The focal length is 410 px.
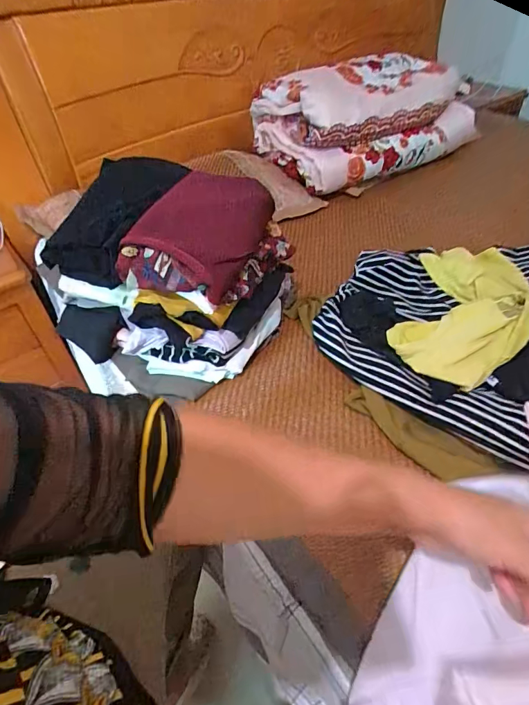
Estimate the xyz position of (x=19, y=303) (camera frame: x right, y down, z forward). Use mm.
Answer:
(-602, -120, 1002)

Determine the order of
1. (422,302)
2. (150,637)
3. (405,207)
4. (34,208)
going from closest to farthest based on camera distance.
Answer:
(150,637) → (422,302) → (34,208) → (405,207)

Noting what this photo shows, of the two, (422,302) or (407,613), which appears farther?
(422,302)

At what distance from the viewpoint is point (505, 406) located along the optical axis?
590 mm

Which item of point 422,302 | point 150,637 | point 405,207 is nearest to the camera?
point 150,637

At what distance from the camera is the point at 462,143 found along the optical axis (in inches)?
49.02

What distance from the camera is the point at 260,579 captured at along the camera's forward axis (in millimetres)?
510

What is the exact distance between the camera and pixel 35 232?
3.527ft

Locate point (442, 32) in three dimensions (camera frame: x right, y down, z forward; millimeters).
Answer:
(723, -1299, 1656)

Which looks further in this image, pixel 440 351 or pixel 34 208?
pixel 34 208

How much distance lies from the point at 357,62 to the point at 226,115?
0.38 m

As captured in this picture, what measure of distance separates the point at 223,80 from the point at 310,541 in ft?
4.07

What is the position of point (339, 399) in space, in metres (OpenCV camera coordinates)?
(0.121, 0.077, 0.660)

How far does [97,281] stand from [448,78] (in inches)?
44.65

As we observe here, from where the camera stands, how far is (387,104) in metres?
1.09

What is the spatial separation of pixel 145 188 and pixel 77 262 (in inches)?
11.26

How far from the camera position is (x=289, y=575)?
0.50m

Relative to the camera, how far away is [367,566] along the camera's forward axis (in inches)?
19.34

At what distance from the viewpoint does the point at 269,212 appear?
68.4 centimetres

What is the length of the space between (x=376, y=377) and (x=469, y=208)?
0.93m

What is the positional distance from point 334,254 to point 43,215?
743 millimetres

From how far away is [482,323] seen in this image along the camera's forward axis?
2.203 feet
